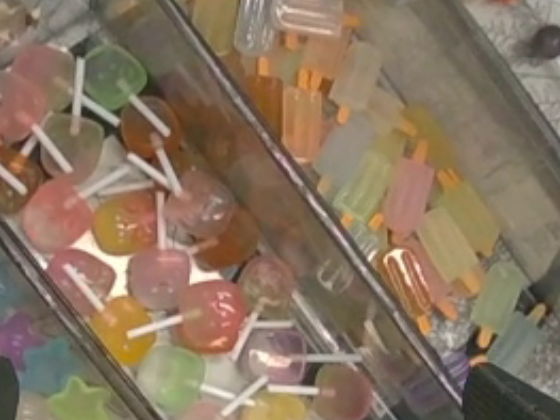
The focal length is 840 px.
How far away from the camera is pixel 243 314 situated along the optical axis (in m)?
0.294

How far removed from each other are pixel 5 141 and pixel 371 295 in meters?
0.132

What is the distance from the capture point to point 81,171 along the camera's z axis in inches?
11.39

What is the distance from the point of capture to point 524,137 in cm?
29.3

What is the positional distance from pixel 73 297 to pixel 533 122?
16.6 cm

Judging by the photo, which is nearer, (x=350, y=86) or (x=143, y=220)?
(x=143, y=220)

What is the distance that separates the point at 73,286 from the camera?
28.1 centimetres

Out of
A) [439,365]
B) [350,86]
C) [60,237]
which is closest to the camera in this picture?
[439,365]

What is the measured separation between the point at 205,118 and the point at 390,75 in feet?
0.283

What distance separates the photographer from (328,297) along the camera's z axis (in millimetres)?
296

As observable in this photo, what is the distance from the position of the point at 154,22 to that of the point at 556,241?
0.541 feet

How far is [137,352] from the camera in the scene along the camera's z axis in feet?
0.925

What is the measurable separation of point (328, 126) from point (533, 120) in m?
0.073

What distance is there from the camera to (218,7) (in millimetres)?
311

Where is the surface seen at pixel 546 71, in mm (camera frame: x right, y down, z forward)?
(112, -58, 363)

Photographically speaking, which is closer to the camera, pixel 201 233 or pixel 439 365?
pixel 439 365

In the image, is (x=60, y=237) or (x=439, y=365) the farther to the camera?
(x=60, y=237)

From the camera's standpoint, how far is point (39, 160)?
0.286 m

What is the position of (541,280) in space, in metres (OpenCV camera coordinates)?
(0.104, 0.028, 0.335)

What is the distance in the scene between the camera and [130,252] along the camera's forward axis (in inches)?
11.52

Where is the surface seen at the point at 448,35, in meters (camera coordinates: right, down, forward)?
(0.056, -0.058, 0.287)

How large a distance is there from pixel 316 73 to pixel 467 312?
11.1cm

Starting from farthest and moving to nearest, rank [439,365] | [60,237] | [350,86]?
1. [350,86]
2. [60,237]
3. [439,365]
